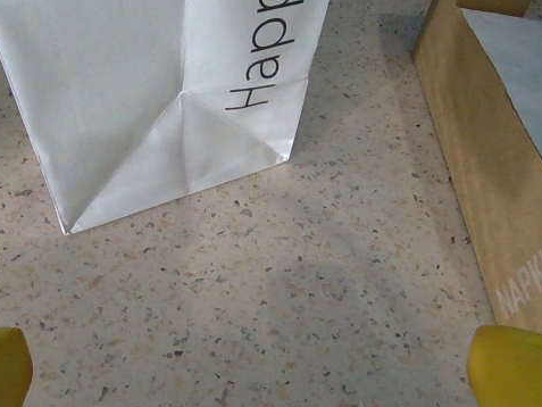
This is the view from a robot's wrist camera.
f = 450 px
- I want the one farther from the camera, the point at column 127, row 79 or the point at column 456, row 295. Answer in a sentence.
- The point at column 456, row 295 is the farther one.
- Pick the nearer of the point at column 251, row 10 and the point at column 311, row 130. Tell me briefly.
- Going with the point at column 251, row 10.
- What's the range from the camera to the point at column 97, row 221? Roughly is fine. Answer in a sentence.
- Its depth is about 185mm.
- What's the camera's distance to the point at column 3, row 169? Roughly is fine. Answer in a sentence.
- It's roughly 200mm from the lens.
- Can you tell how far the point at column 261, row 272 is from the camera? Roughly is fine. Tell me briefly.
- 185mm or so.
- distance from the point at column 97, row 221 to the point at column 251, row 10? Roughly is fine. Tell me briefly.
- 107mm or so.
